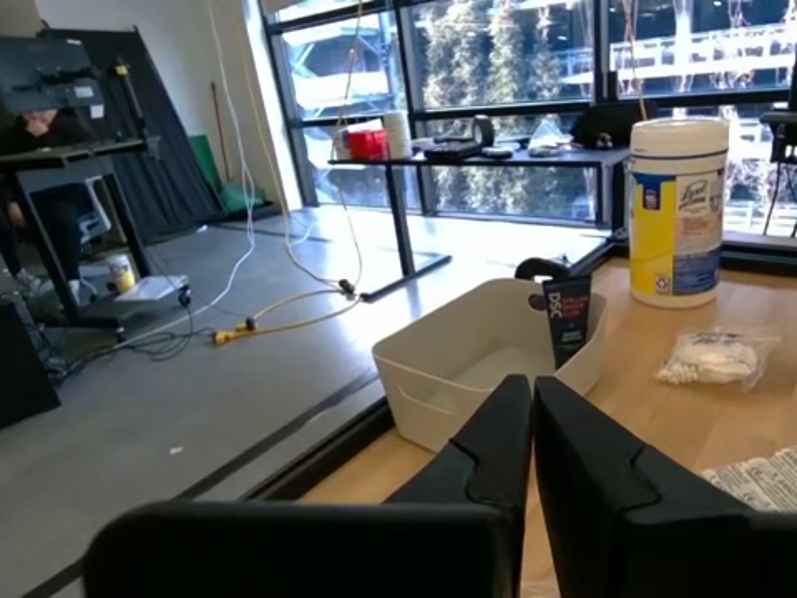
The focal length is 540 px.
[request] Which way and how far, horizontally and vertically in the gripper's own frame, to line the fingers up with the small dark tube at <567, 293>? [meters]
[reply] 0.069 m to the right; 0.102 m down.
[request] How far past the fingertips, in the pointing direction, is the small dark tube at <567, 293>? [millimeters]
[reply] 367 mm.
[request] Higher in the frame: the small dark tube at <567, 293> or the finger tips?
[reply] The small dark tube at <567, 293>.
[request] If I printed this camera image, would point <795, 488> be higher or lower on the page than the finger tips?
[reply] Lower.
